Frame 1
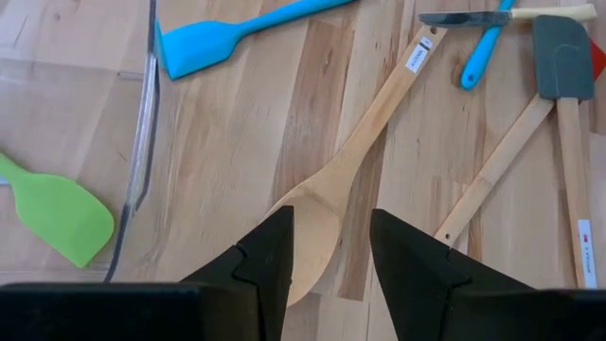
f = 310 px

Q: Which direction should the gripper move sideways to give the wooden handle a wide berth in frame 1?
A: left
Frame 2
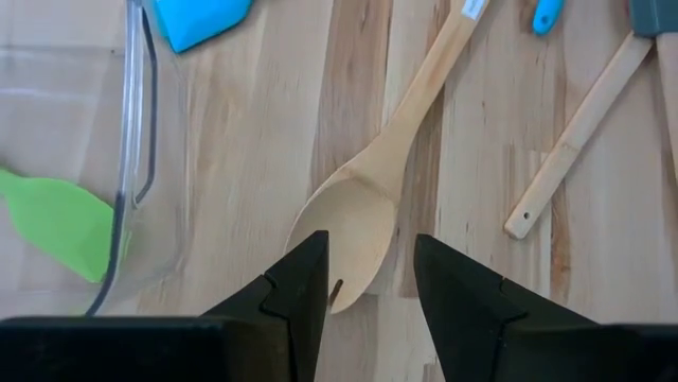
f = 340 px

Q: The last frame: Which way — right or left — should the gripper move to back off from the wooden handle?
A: left
